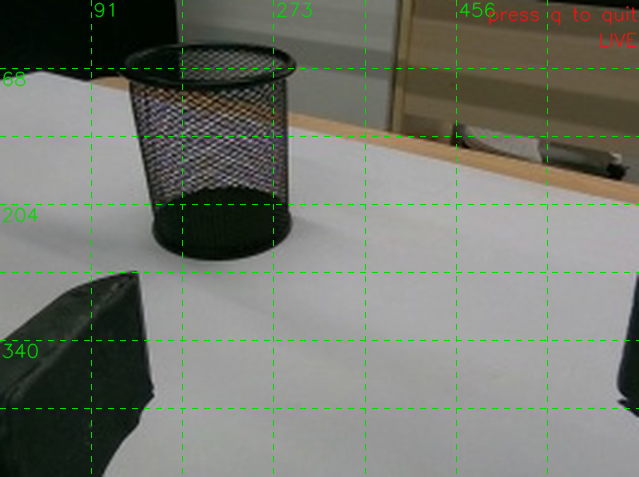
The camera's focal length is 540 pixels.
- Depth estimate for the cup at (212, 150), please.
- The depth is 26.7 cm.
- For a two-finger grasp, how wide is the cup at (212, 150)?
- Somewhere near 7.5 cm.
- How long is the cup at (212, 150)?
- Around 12.6 cm, longest side.
